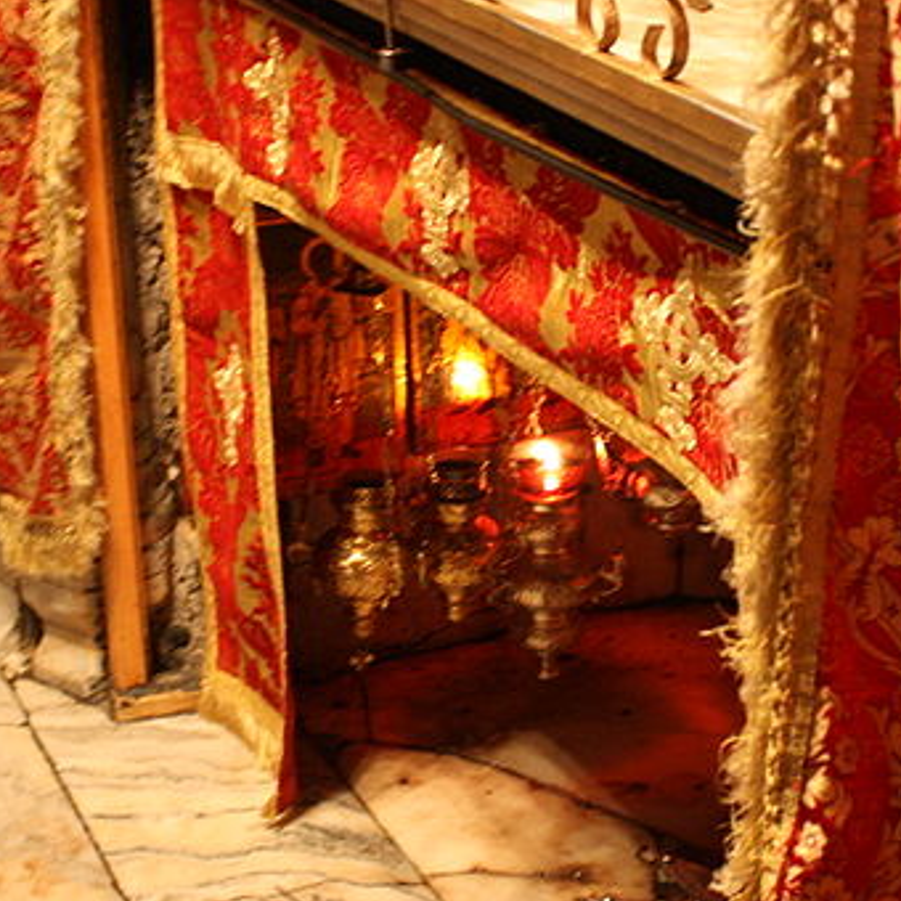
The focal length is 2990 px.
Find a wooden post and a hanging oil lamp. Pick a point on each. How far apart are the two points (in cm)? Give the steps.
Wooden post: pixel (112, 364), depth ≈ 369.6 cm
Hanging oil lamp: pixel (552, 541), depth ≈ 365.4 cm
Offset in the image plane ≈ 58.9 cm
Depth offset = 369.6 - 365.4 = 4.2 cm
Straight-line distance = √(offset in the image plane² + depth offset²) = √(58.9² + 4.2²) = 59.0 cm
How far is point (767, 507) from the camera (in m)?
2.382
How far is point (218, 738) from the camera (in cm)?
378.3
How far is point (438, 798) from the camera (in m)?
3.644
